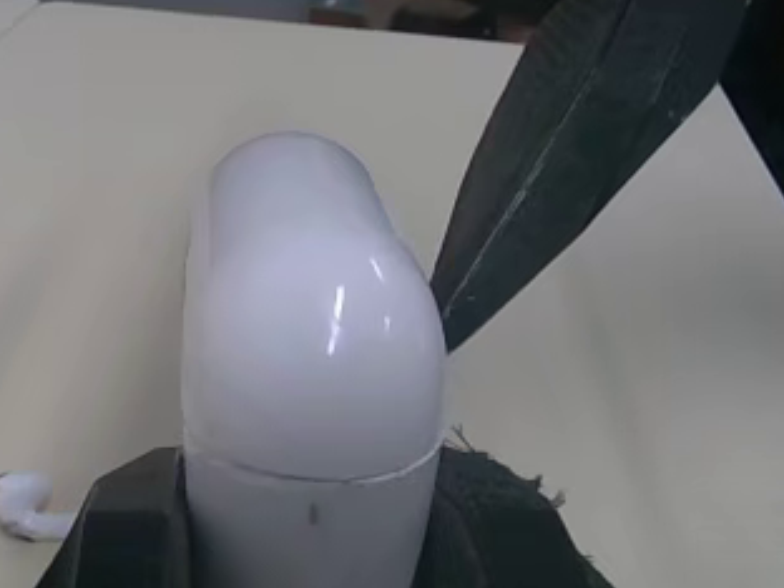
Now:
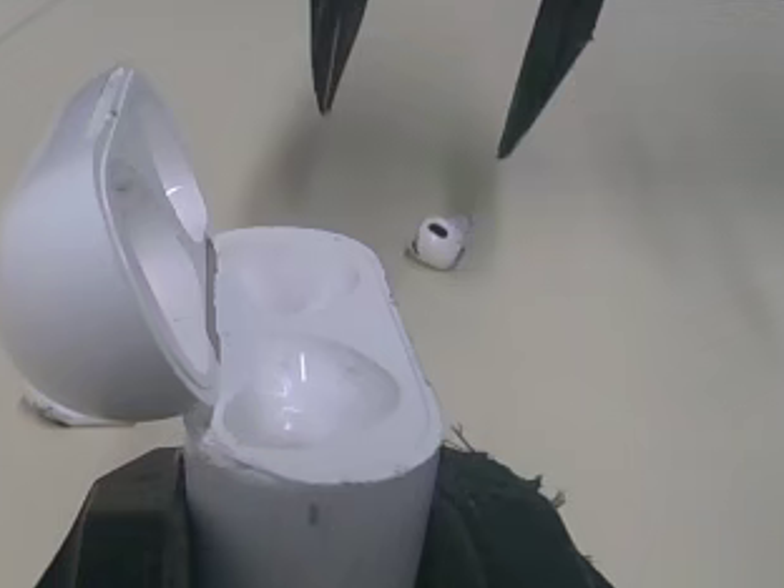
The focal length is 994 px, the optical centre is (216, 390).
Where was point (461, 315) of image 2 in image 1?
hidden
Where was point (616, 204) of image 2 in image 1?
[557, 281]
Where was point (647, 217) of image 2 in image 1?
[587, 294]
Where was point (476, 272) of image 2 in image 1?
hidden
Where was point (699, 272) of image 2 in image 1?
[641, 353]
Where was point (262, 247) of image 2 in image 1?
moved
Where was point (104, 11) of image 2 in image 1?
[33, 64]
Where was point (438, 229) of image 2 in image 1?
hidden
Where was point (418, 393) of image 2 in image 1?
moved
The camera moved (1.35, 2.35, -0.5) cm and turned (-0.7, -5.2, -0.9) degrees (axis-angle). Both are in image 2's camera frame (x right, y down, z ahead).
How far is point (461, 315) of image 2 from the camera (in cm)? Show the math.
Same point in image 1: hidden, so can't triangulate
Depth ≈ 28.7 cm
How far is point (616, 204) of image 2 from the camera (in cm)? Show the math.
Same point in image 1: (557, 281)
Lens distortion: small
Corrected for the turn = (557, 281) rotated by (0.7, 5.2, 0.9) degrees = (664, 271)
Shift in y = 271 - 204 = 67 px
Pixels from centre = 271 - 390 = -119 px
Depth = (focal length · move down - pixels from centre · move ahead) / shift = (994 · 2.35 - (-119) · (-0.5)) / 67 = (2335.9 - 59.5) / 67 = 2276.4 / 67 = 34.0 cm
